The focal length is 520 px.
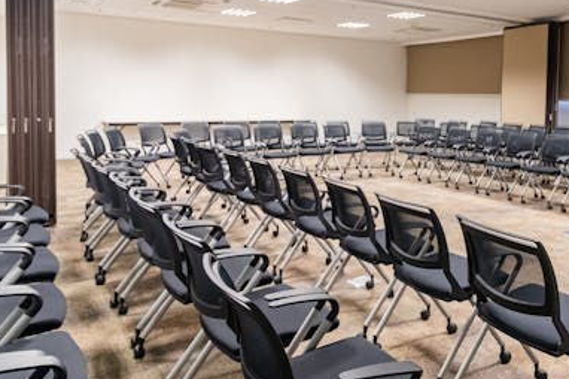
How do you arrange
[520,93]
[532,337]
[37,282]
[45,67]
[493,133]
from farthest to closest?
[520,93] > [493,133] > [45,67] > [37,282] > [532,337]

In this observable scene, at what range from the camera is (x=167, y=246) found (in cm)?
281

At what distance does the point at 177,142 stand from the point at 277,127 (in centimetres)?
293

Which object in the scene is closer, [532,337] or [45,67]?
[532,337]

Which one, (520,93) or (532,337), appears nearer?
(532,337)

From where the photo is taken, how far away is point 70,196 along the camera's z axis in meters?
8.14

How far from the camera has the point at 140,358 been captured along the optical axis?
3.25m

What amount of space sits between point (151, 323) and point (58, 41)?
981 centimetres

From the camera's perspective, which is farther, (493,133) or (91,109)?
(91,109)

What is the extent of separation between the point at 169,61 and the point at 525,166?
8.36m

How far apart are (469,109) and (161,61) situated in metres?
7.62

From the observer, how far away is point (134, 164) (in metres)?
6.54

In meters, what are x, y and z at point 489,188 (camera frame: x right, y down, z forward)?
(3.33, 0.01, 8.13)

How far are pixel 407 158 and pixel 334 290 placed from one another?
8.36 m

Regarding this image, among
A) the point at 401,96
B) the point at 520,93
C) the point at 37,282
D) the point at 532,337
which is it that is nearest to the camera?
the point at 532,337

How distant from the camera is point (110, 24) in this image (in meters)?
11.7

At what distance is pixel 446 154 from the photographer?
28.7 feet

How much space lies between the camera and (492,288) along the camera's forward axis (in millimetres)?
2272

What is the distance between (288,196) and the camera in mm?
4170

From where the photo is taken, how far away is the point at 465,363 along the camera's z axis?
256 cm

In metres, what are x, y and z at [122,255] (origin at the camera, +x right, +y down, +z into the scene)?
(-1.38, 0.56, 5.14)

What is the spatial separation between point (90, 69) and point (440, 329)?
10306 mm

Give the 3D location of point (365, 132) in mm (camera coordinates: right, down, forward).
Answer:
(1611, -1122, 10108)
